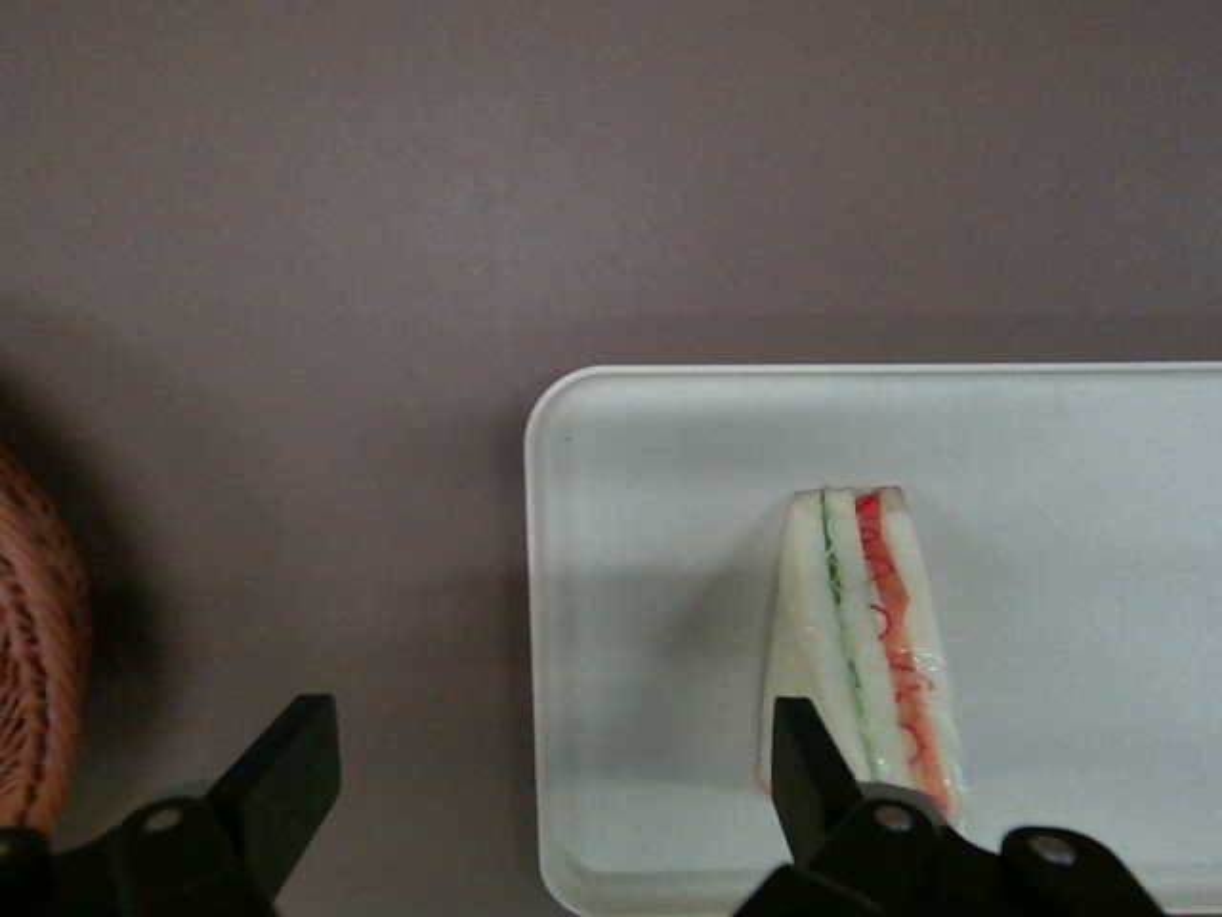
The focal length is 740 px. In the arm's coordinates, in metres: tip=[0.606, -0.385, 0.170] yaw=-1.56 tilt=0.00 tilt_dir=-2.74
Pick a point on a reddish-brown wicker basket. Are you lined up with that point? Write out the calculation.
Reddish-brown wicker basket: at (44, 593)
Spot straight below the gripper: (585, 524)
Gap right in the image ≈ -0.196 m
Gap up in the image ≈ -0.011 m
Image right, in the arm's axes = (cos(yaw), sin(yaw)) = (cos(-1.56), sin(-1.56)) = (0.011, -1.000)
Image up, in the arm's axes = (-sin(yaw), cos(yaw)) = (1.000, 0.011)
Move = gap right × image right + gap up × image up = -0.196 × (0.011, -1.000) + (-0.011) × (1.000, 0.011) = (-0.013, 0.196) m
New position = tip + move = (0.606, -0.385) + (-0.013, 0.196) = (0.593, -0.189) m
Distance to move = √((-0.013)² + 0.196²) = 0.196 m
Lined up (within 0.02 m)? 0.196 ≥ 0.02, so no
